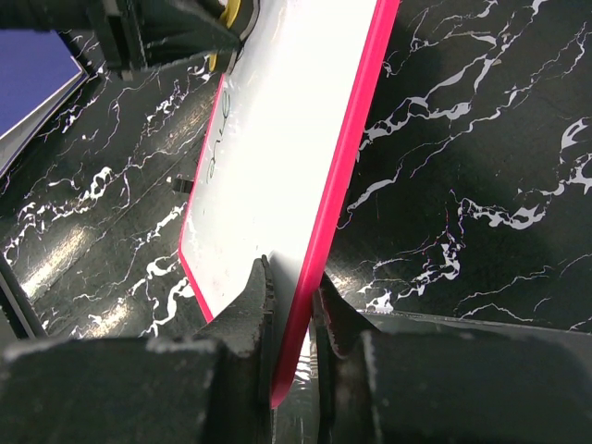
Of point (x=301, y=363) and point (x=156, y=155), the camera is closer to point (x=301, y=363).
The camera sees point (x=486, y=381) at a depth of 3.1 cm.
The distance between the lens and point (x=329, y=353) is 6.3 cm.
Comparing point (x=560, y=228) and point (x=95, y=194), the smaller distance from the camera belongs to point (x=560, y=228).
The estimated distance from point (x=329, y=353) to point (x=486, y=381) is 3.4 cm.
